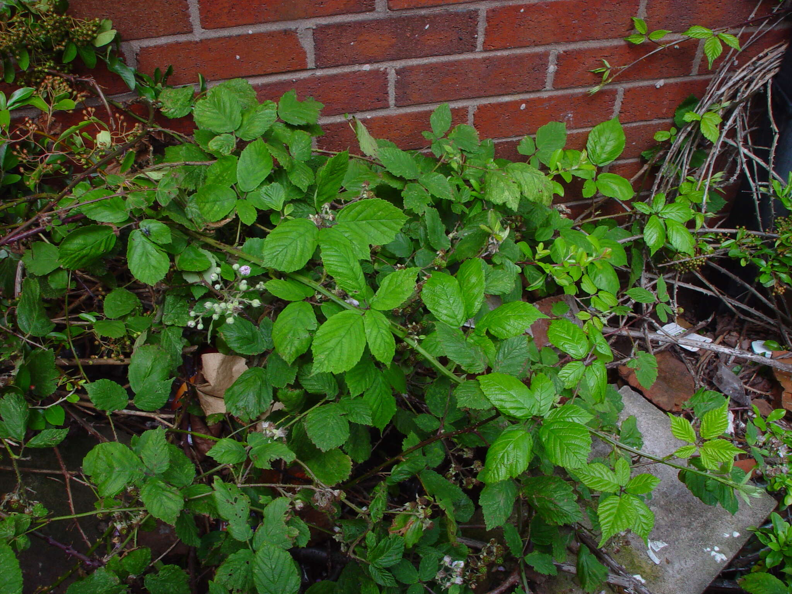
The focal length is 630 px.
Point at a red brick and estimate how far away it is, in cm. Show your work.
Location: (226, 56)
Endpoints: (138, 62), (304, 52)
Apparent span = √((304 − 138)² + (62 − 52)²) = 166 px
Actual span ≈ 20.0 cm
Depth = focal length × actual span / apparent span = 630 × 20.0 / 166 = 75.9 cm
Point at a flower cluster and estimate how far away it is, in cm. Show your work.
Location: (230, 299)
Endpoints: (190, 327), (262, 282)
Apparent span = √((262 − 190)² + (327 − 282)²) = 85 px
Actual span ≈ 8.2 cm
Depth = focal length × actual span / apparent span = 630 × 8.2 / 85 = 60.8 cm
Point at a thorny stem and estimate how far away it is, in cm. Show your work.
Location: (444, 372)
Endpoints: (191, 234), (741, 487)
Apparent span = √((741 − 191)² + (487 − 234)²) = 605 px
Actual span ≈ 57.9 cm
Depth = focal length × actual span / apparent span = 630 × 57.9 / 605 = 60.3 cm
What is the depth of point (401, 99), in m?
0.822
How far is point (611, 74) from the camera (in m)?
0.852
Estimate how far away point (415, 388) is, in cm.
72.1
